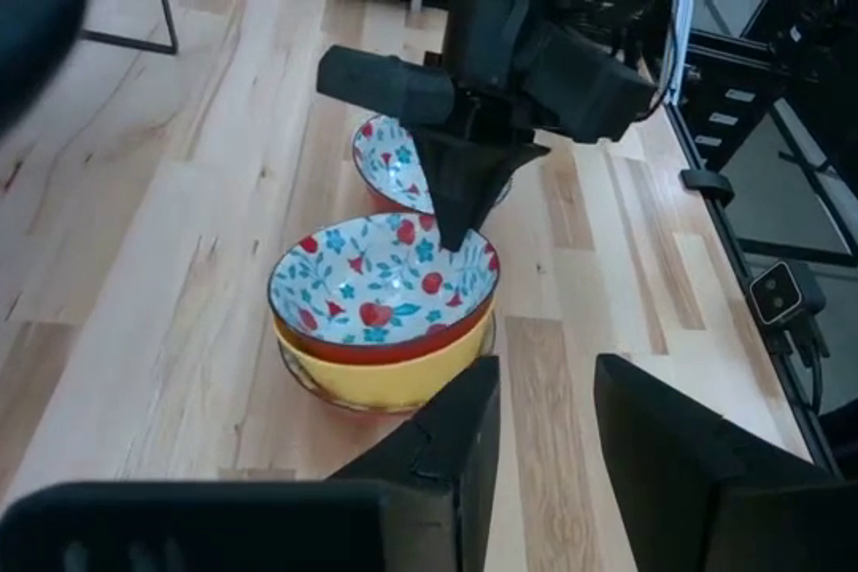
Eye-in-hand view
Question: If the fingers spread to 0.18 metres, is the patterned bowl at pixel 380,296 too wide for them? True or false?
Answer: False.

Question: In the frame, which way do you look from the patterned bowl at pixel 380,296 to find the plain yellow bowl at pixel 398,386: down or up?
Answer: down

